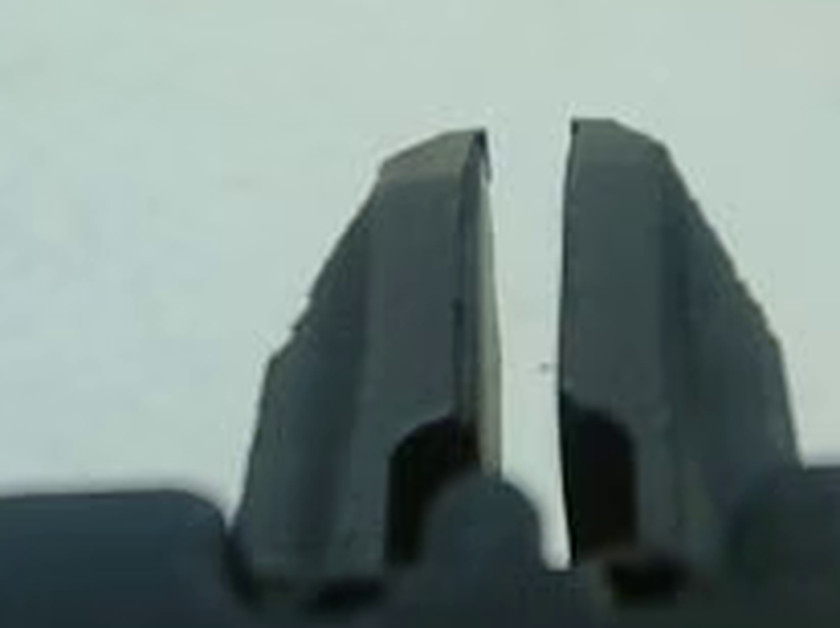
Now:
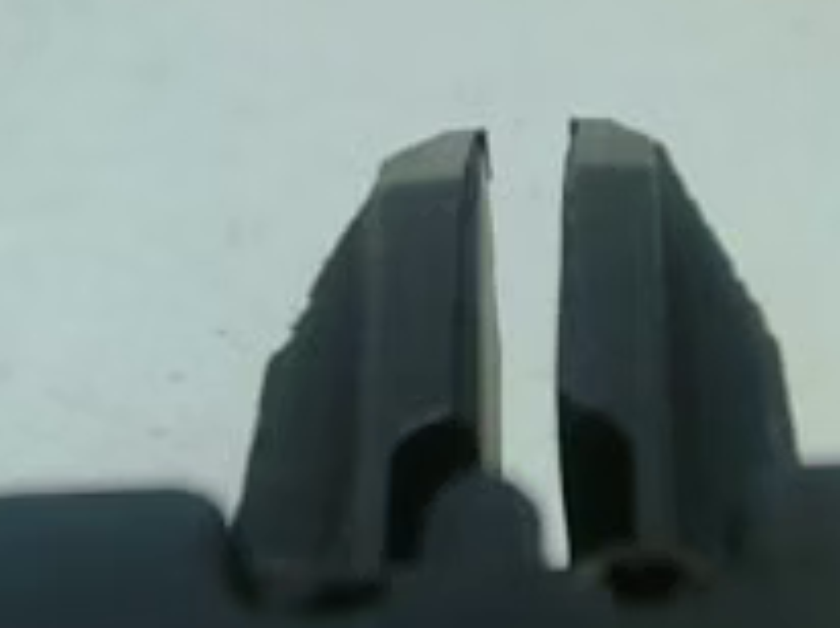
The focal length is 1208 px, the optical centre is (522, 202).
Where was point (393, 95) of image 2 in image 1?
[203, 452]
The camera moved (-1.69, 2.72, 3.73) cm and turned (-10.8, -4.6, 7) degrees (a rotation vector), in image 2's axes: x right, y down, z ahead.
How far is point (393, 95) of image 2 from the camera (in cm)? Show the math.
Match in image 1: (203, 452)
Lens distortion: small
Without the rotation = (203, 452) rotated by (10.8, 4.6, -7) degrees = (329, 249)
Shift in y = 249 - 95 = 154 px
Pixels from centre = 249 - 202 = 47 px
Depth = (focal length * move down - pixels from centre * move ahead) / shift = (1208 * 2.72 - 47 * 3.73) / 154 = (3285.76 - 175.31) / 154 = 3110.45 / 154 = 20.2 cm
